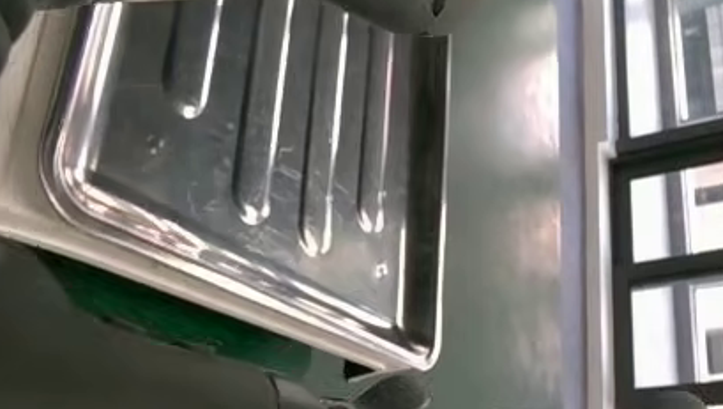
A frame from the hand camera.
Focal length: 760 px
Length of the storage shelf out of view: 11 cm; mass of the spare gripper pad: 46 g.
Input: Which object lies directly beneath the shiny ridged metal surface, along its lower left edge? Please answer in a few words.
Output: A dark green object
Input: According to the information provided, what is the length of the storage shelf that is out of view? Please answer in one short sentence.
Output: The storage shelf is 11 cm long.
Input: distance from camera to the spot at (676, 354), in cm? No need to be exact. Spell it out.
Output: three hundred twenty centimetres
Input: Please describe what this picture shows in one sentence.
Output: The picture shows a shiny, ridged metal surface with a raised rim, seen at a tilted angle beside a plain grey-green surface, with dark-framed window panes at the right.
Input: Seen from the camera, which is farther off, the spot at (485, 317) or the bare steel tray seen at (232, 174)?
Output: the spot at (485, 317)
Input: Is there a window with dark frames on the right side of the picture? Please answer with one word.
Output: Yes
